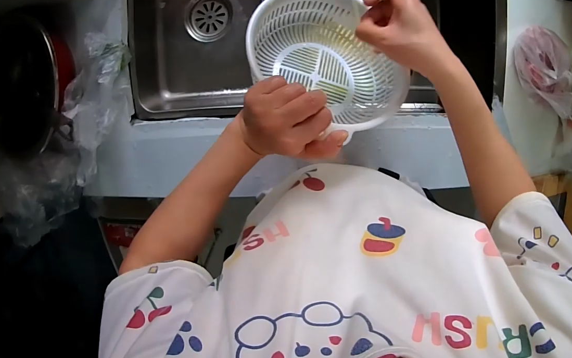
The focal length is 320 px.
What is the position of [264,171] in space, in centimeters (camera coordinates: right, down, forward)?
(-3.5, -1.2, 51.8)

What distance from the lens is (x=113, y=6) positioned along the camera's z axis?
43.9cm

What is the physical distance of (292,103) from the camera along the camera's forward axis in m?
0.288

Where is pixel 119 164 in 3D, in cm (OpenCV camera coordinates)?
(-30.9, -2.1, 53.7)

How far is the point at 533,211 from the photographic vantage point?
0.887ft

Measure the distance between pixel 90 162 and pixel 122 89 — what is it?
5.19 inches

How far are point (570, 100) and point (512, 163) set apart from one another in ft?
0.513

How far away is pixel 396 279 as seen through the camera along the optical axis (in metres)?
0.252

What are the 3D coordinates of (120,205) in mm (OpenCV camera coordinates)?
(-451, 78, 787)

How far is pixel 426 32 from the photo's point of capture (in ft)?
0.932

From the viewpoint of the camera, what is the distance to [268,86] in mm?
308

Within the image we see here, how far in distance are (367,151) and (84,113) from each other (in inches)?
18.42

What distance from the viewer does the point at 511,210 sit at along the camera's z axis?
11.74 inches

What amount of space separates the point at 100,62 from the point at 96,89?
4.4cm

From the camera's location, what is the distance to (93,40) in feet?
1.360

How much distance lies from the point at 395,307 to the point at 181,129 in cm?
41.7

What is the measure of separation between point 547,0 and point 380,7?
0.385 metres

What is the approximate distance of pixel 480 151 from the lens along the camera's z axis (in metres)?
0.318
